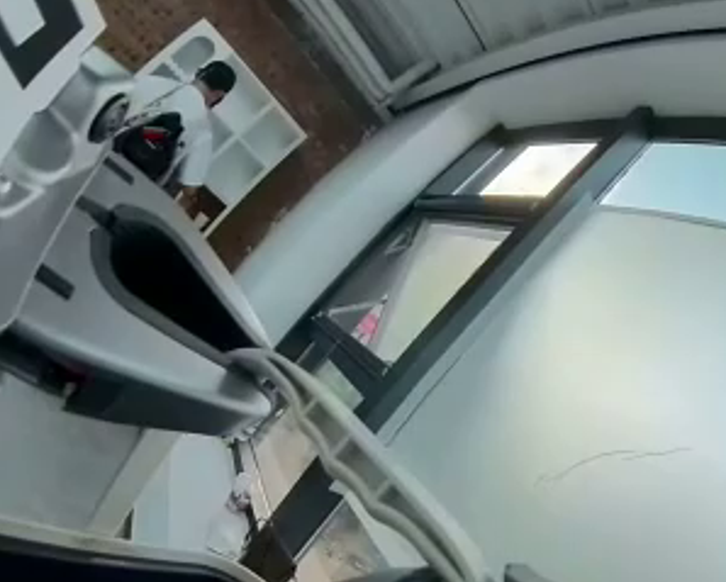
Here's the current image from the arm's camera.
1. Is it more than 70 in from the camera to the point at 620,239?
No
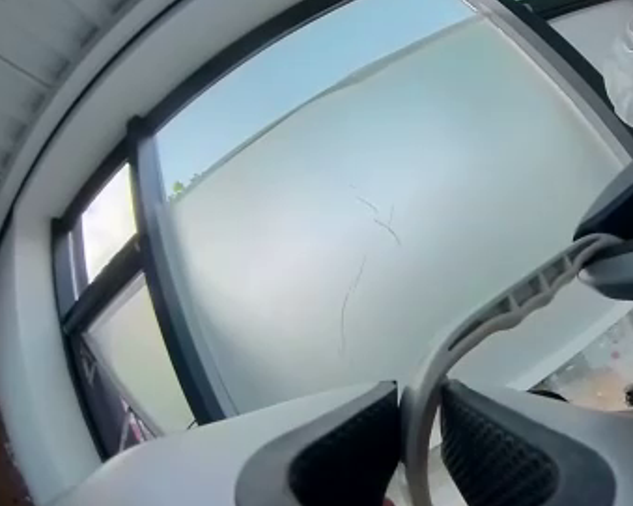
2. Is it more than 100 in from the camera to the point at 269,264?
No
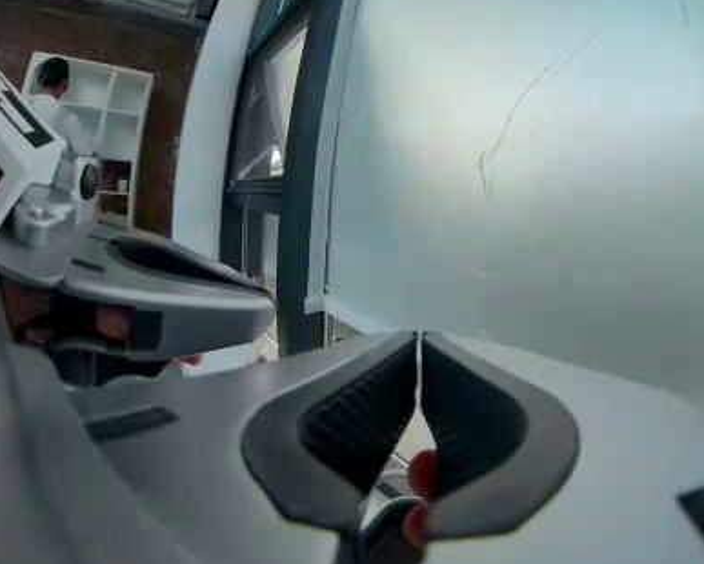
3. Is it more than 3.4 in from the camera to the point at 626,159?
Yes
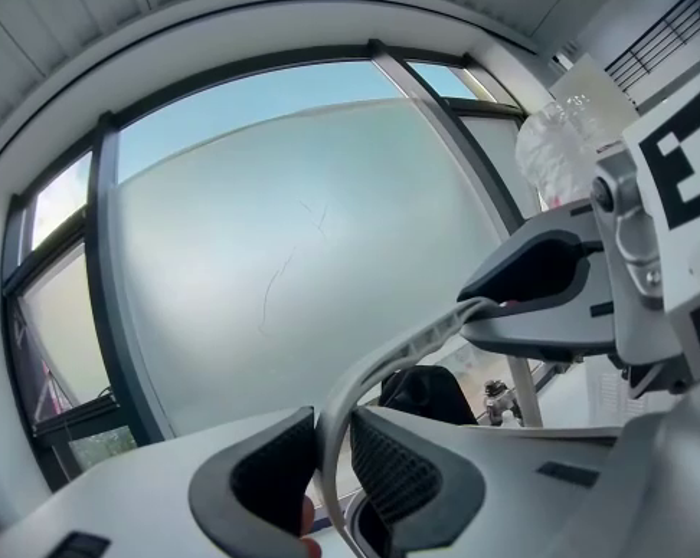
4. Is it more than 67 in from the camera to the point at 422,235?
No
